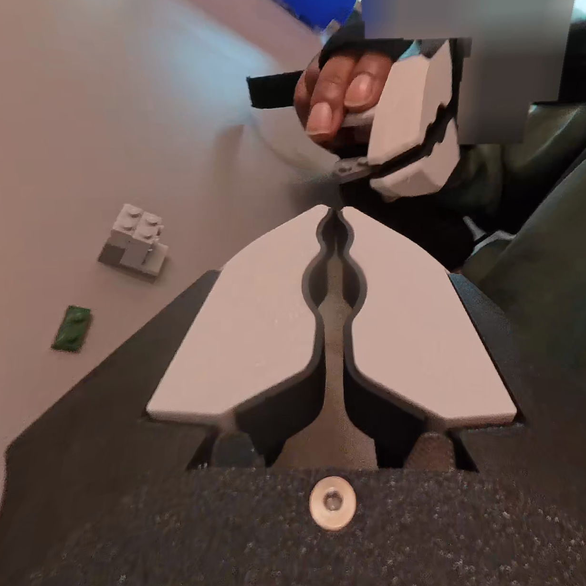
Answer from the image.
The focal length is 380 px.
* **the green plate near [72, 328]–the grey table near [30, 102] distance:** 125 millimeters
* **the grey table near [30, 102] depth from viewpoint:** 196 millimeters
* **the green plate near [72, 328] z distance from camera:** 155 millimeters
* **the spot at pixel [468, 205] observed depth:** 369 millimeters
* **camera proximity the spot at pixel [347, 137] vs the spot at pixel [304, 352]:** The spot at pixel [304, 352]
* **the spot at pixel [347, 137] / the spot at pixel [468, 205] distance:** 220 millimeters
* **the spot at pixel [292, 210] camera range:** 271 millimeters
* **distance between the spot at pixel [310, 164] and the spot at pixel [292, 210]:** 73 millimeters
